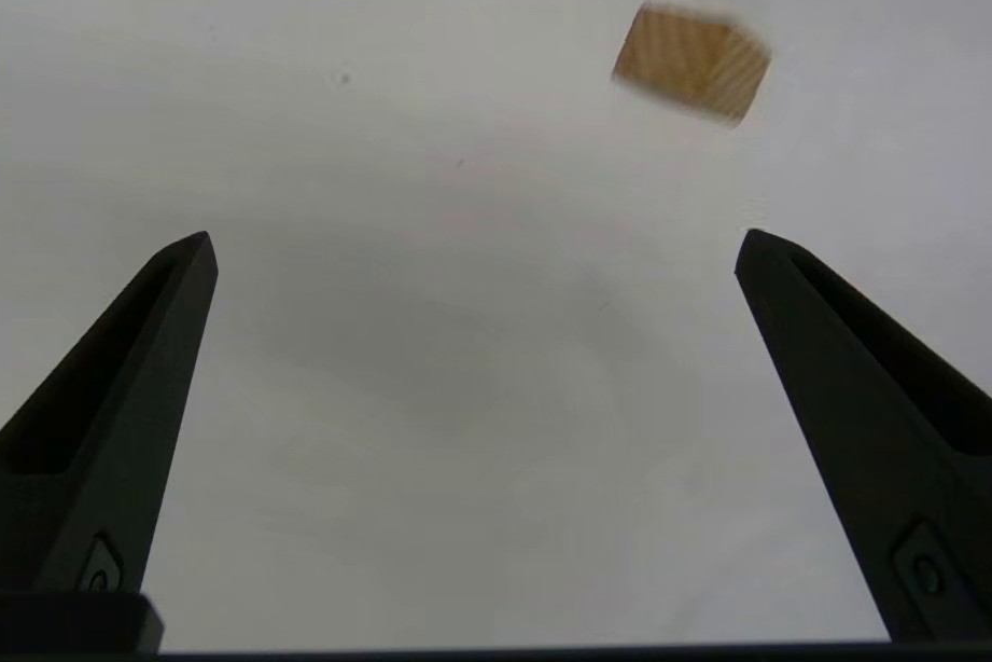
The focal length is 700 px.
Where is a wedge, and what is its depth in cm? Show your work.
Location: (692, 63)
Edges: (629, 31), (758, 85)
Span in pixels = √((758 − 629)² + (85 − 31)²) = 140 px
Real span ≈ 4.9 cm
Depth = focal length × real span / span in pixels = 700 × 4.9 / 140 = 24.5 cm
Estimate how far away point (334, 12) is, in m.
0.24
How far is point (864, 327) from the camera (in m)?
0.09
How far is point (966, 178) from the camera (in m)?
0.24
